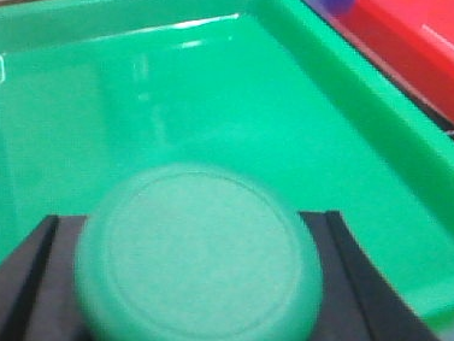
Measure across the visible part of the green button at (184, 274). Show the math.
Physical span ≈ 3.5 cm
Edges: (82, 234), (312, 326)
Span in the image = √((312 - 82)² + (326 - 234)²) = 248 px
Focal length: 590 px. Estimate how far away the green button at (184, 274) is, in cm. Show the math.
Depth = focal length · physical span / span in the image = 590 · 3.5 / 248 = 8.3 cm
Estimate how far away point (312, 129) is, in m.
0.384
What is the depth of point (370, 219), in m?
0.324
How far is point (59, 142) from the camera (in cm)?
37.2
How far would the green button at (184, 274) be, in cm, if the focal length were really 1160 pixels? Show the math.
Depth = focal length · physical span / span in the image = 1160 · 3.5 / 248 = 16.4 cm
